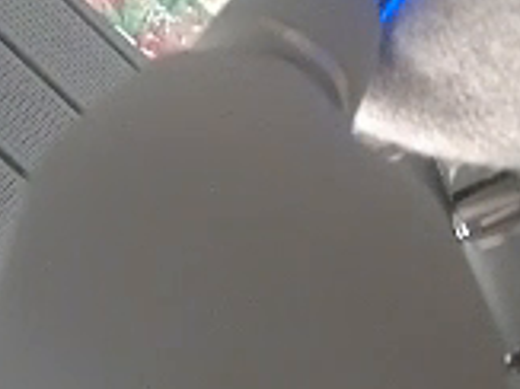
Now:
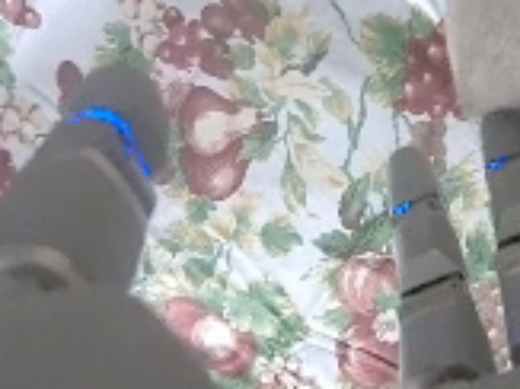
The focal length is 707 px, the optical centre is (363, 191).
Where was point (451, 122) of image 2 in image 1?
out of view
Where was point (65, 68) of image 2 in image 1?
out of view
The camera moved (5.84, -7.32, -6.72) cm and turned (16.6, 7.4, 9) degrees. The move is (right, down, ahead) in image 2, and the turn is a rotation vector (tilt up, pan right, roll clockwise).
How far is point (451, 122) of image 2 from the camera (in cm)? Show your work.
Same point in image 1: out of view, so can't triangulate
Estimated depth ≈ 58.3 cm
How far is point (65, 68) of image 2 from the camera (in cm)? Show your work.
Same point in image 1: out of view, so can't triangulate
Estimated depth ≈ 62.3 cm
